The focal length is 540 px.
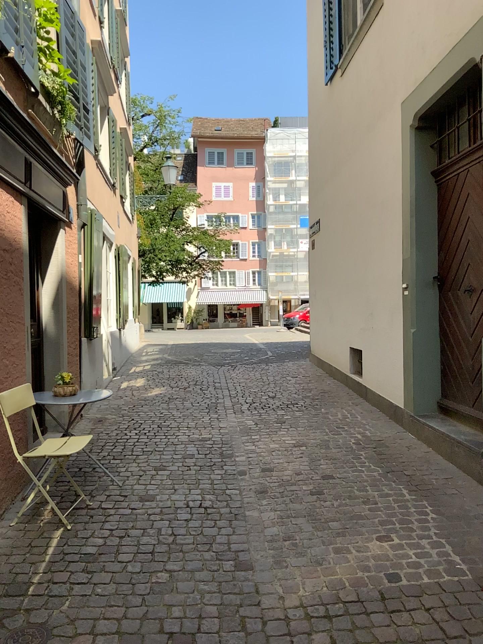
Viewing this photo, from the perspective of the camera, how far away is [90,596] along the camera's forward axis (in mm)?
2498

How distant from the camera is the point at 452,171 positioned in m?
4.72

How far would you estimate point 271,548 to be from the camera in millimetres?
2953

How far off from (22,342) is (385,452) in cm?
297

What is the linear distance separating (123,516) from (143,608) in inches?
38.6

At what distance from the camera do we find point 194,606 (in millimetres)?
2441

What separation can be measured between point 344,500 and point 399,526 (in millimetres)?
465

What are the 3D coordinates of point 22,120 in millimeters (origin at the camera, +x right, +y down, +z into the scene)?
(-1532, -1389, 3740)

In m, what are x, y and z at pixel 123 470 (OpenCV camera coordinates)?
(-0.92, 1.16, 4.13)

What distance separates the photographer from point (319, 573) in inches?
106

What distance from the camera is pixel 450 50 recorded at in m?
4.11

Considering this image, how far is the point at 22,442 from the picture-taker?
138 inches

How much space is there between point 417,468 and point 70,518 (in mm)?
2523

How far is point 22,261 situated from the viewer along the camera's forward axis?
383cm

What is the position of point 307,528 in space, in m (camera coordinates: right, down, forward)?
(0.38, 1.23, 3.17)

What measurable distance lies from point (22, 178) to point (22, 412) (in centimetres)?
164

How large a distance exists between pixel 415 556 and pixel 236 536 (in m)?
0.98

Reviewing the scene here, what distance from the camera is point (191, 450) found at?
4.69 m
